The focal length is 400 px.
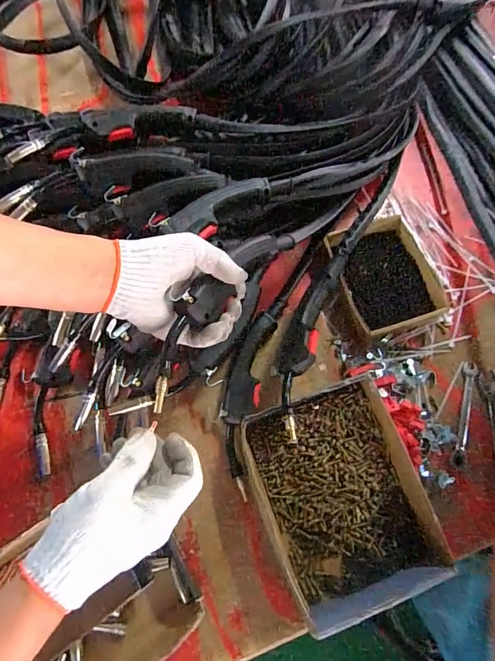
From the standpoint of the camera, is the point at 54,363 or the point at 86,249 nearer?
the point at 86,249

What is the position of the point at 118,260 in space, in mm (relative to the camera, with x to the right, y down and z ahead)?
(-117, -63, 359)

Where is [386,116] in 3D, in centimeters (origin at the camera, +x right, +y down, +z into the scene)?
(23.2, -35.6, 66.1)

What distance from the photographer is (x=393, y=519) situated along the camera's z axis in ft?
1.701

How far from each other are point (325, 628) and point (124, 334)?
1.325 feet

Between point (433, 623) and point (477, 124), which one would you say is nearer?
point (433, 623)

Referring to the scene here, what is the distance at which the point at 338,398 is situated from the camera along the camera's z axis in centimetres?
54.6

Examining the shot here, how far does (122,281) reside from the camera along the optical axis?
14.25 inches

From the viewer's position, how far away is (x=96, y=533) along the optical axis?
0.983ft

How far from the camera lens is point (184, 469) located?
344mm

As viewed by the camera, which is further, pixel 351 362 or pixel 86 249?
pixel 351 362

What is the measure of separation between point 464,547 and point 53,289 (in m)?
0.594

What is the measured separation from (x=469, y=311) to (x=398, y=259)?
0.140 meters

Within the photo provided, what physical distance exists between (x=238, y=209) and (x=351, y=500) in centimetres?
41.8

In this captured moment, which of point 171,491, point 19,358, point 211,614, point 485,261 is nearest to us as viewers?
point 171,491

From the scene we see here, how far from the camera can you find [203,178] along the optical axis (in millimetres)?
550

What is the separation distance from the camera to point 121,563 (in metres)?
0.321

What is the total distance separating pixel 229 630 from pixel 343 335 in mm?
409

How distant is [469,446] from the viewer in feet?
1.866

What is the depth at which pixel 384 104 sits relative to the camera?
66.7 cm

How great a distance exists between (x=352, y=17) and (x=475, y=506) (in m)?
0.820

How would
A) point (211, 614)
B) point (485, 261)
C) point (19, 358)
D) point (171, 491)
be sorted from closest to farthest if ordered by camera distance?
point (171, 491)
point (211, 614)
point (19, 358)
point (485, 261)

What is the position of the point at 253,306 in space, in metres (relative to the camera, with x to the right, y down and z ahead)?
(0.009, -0.036, 0.594)
